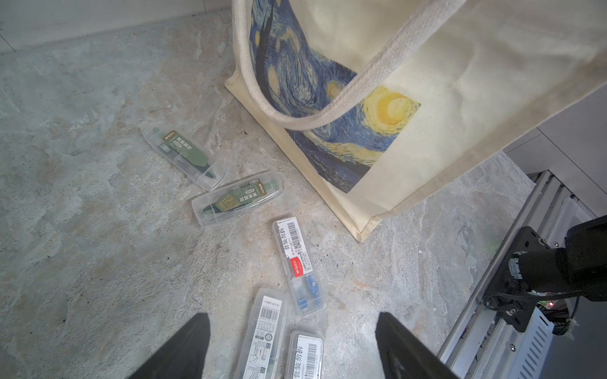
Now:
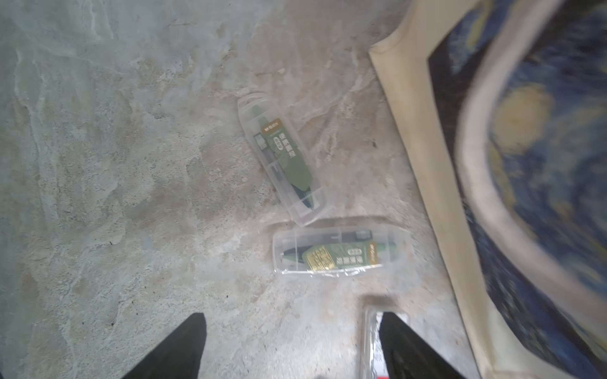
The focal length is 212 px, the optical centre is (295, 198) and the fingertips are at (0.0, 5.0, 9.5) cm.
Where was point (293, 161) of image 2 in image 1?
[191, 151]
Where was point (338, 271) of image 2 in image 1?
[243, 206]
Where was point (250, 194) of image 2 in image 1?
[167, 184]
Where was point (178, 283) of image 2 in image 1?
[122, 264]
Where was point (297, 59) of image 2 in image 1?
[178, 98]
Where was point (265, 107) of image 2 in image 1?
[161, 126]
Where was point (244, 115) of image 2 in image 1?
[148, 135]
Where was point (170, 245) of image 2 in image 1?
[108, 239]
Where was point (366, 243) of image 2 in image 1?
[256, 184]
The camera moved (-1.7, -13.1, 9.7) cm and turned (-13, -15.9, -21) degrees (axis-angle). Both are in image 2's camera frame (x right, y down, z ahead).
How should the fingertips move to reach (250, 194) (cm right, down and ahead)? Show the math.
In image 1: (167, 184)
Lens distortion: small
Without the rotation = (167, 184) rotated by (13, 15.9, 21) degrees = (252, 106)
Disparity in y = 106 - 194 = -88 px
Pixels from centre = 106 - 198 = -92 px
Depth = (focal length × move down - pixels from centre × move ahead) / disparity = (212 × (-13.1) - (-92) × 9.7) / (-88) = (-2777.2 - (-892.4)) / (-88) = -1884.8 / (-88) = 21.4 cm
Right of the camera = (x - centre x) × depth / focal length = (250 - 295) × 21.4 / 212 = -4.5 cm
Down from the camera = (y - centre y) × depth / focal length = (194 - 198) × 21.4 / 212 = -0.4 cm
From the fingertips = (right, down, depth) - fingertips = (-4.5, -0.4, 21.4) - (0.0, 5.0, 9.5) = (-4.5, -5.4, 11.9) cm
Would closing now pinch that exact spot? no
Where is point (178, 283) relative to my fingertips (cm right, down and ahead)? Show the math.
In image 1: (122, 264)
Lens distortion: small
Without the rotation = (122, 264) rotated by (13, 15.9, 21) degrees = (203, 164)
Disparity in y = 164 - 283 = -119 px
Pixels from centre = 164 - 198 = -34 px
Depth = (focal length × move down - pixels from centre × move ahead) / disparity = (212 × (-13.1) - (-34) × 9.7) / (-119) = (-2777.2 - (-329.8)) / (-119) = -2447.4 / (-119) = 20.6 cm
Right of the camera ≈ -11.3 cm
Down from the camera ≈ 7.7 cm
From the fingertips = (right, down, depth) - fingertips = (-11.3, 7.7, 20.6) - (0.0, 5.0, 9.5) = (-11.3, 2.7, 11.1) cm
Would closing now pinch that exact spot? no
